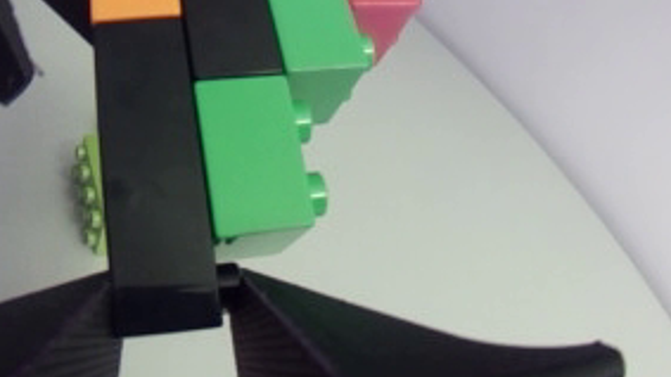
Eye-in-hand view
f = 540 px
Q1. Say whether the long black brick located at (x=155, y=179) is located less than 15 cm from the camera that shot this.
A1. yes

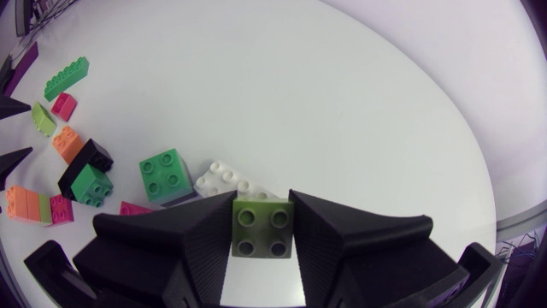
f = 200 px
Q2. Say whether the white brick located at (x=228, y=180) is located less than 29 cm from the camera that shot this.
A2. yes

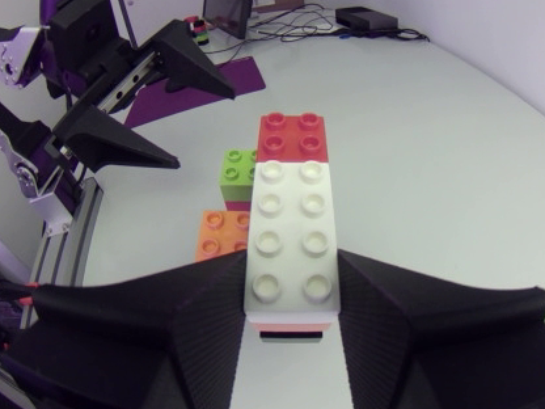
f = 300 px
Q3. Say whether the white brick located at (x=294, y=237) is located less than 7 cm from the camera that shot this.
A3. no

